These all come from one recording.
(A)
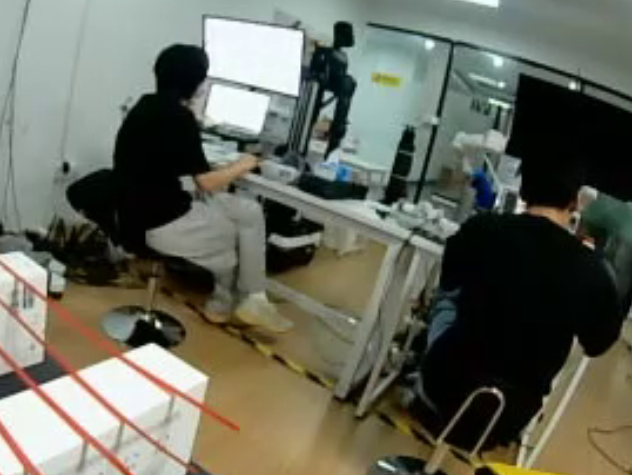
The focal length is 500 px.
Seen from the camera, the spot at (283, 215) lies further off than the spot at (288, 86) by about 1.0 m.
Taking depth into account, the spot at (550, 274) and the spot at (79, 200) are 1.6 m apart.
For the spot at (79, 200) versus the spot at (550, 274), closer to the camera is the spot at (550, 274).
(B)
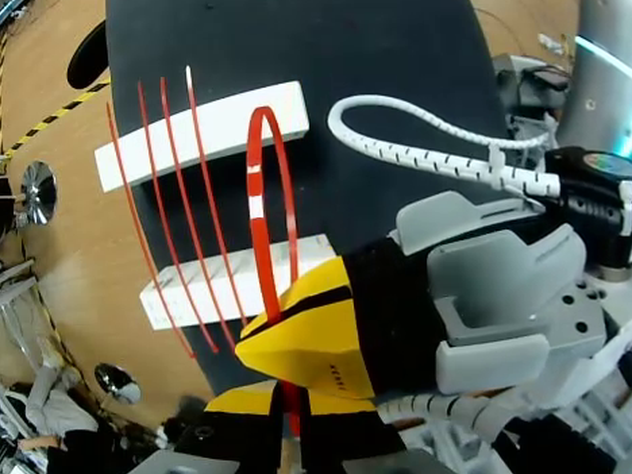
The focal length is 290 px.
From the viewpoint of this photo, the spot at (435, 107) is 0.4 m away.
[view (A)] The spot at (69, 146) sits 2.8 m from the camera.
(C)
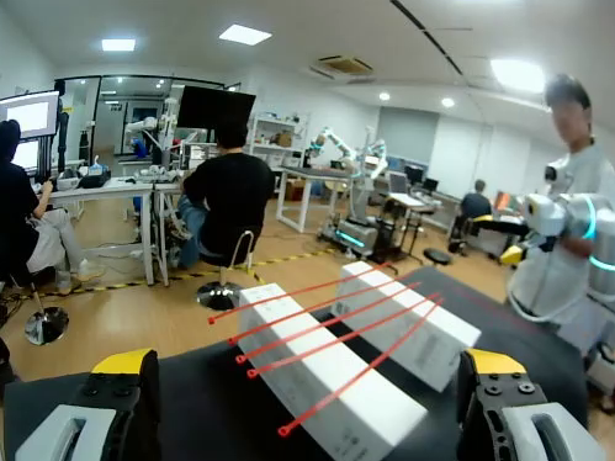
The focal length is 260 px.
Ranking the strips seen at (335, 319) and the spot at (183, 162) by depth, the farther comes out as the spot at (183, 162).
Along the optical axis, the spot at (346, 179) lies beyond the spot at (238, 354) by 2.9 m.
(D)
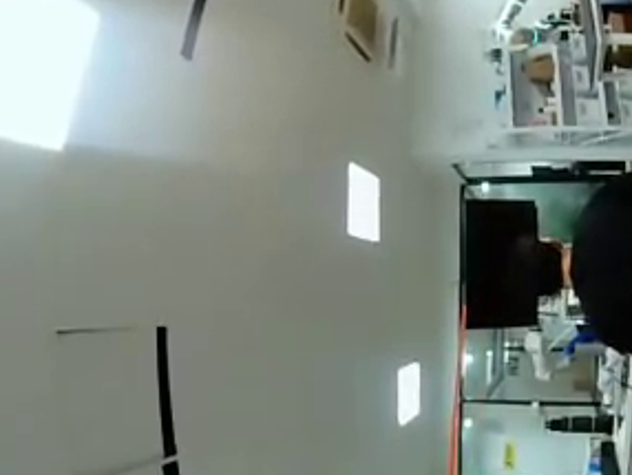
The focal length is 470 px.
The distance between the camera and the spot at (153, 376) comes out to 1.9 m.
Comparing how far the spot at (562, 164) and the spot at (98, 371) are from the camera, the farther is the spot at (562, 164).
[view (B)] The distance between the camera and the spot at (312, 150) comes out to 0.4 m.
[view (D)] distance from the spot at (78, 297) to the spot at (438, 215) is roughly 4.6 m
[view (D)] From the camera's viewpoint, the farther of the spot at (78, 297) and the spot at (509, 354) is the spot at (509, 354).
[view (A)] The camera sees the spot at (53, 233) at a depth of 2.5 m.
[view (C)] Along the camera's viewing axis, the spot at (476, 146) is 4.2 m out.
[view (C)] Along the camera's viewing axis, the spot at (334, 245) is 3.1 m out.
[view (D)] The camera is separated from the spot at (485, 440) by 5.0 m.
